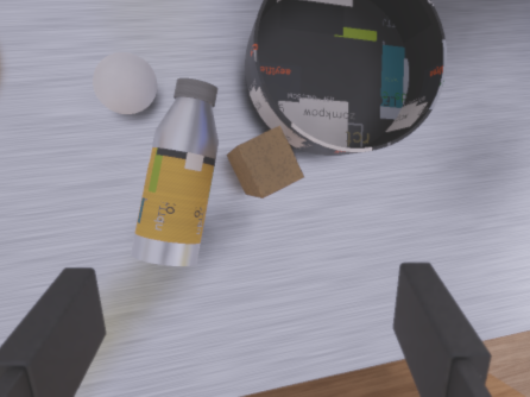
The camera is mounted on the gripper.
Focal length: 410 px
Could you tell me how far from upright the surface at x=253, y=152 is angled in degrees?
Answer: 90
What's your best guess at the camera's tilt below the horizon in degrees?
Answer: 80
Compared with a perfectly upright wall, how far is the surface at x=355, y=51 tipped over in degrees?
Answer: 90
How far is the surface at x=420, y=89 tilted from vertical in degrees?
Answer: 1
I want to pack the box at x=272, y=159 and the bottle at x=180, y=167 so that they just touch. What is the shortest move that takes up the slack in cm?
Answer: 0.8
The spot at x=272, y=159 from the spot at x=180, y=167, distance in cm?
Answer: 6.7
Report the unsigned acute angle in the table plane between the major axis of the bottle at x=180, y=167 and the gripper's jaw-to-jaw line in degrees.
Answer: 79
